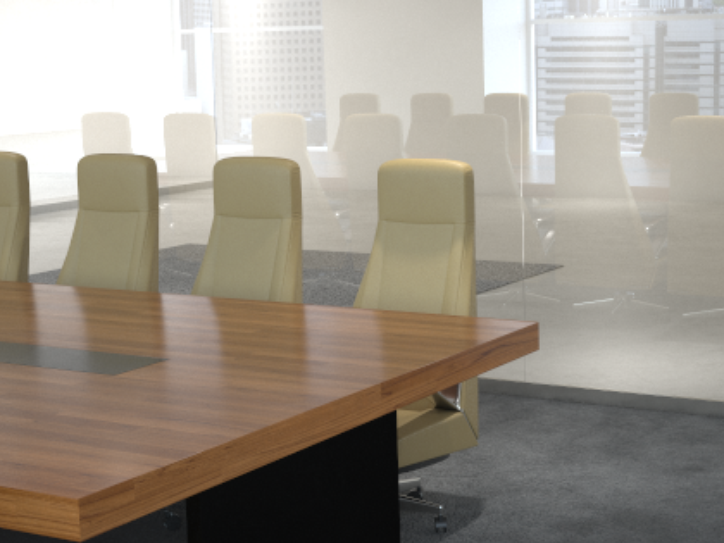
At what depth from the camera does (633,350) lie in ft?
25.3

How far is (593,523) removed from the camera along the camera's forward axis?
596 centimetres

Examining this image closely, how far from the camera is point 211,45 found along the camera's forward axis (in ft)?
29.2

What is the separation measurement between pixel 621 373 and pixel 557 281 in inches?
22.7

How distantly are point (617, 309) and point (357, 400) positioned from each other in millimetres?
3577

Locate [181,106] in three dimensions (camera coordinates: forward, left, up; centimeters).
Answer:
(909, 106, 98)

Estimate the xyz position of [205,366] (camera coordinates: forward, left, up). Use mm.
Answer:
(4842, 484, -295)

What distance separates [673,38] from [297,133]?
7.61 ft

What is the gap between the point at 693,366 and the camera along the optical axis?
7.55 meters

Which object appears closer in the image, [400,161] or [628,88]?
[400,161]

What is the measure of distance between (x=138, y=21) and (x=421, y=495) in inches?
161

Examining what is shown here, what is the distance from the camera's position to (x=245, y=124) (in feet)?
29.1

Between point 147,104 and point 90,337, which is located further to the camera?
point 147,104

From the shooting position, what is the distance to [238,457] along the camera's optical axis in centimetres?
396

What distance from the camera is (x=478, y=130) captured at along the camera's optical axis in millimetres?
8028

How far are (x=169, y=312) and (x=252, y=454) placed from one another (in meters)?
1.90

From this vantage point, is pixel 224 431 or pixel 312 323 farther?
pixel 312 323

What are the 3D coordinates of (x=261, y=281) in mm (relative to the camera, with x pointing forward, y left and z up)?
(6607, 428, -43)

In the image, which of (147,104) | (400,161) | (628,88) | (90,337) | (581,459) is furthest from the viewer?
(147,104)

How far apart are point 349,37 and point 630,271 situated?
2.05m

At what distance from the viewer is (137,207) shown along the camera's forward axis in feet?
23.1

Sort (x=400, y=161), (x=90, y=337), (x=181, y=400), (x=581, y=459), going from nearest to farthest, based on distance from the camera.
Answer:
(x=181, y=400)
(x=90, y=337)
(x=400, y=161)
(x=581, y=459)

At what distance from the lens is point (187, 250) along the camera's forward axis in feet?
30.3
